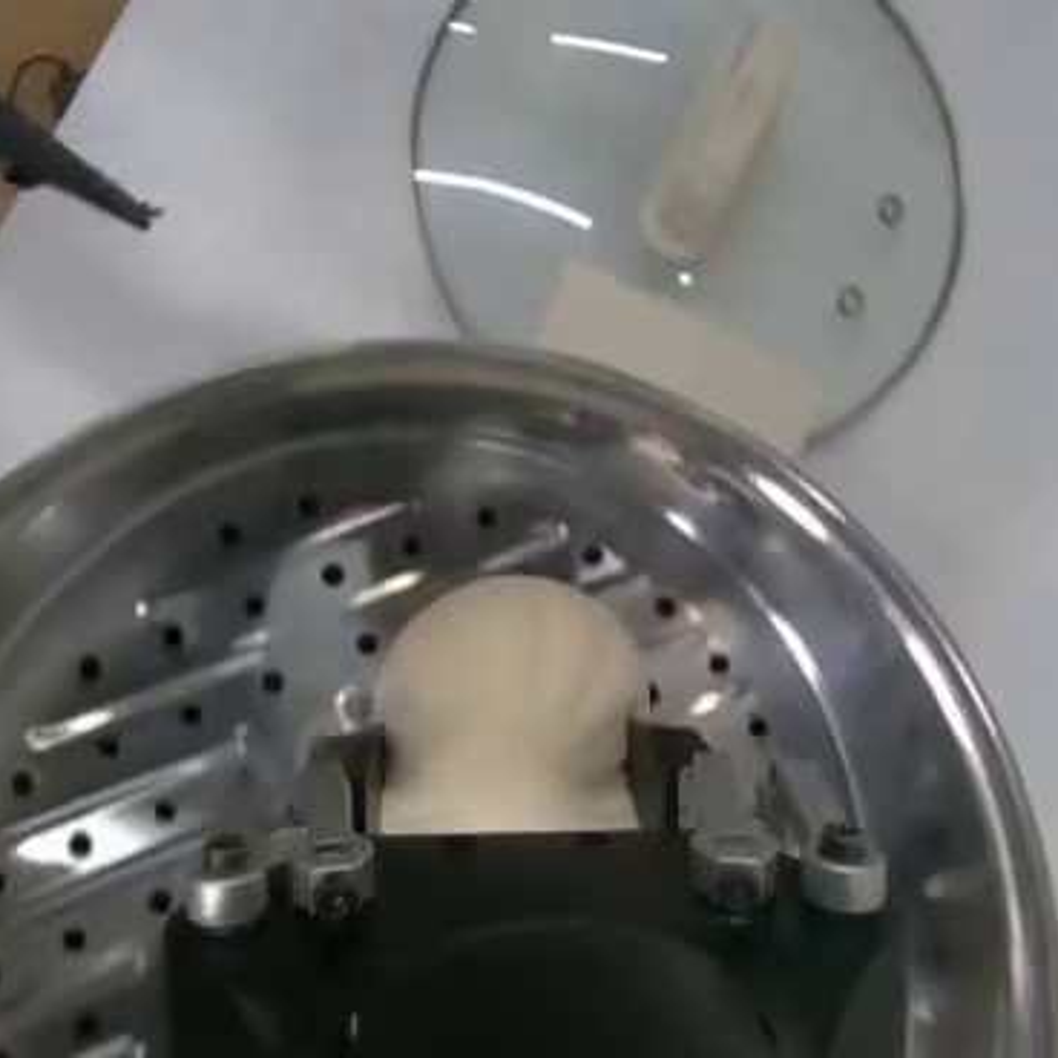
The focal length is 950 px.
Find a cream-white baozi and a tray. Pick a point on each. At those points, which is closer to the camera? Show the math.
Cream-white baozi: pixel (507, 674), depth ≈ 23.5 cm
Tray: pixel (79, 748), depth ≈ 27.1 cm
Compare the depths: 23.5 < 27.1
Closer to the camera: cream-white baozi
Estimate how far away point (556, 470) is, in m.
0.279
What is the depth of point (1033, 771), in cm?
46.1
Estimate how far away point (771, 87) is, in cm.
44.6
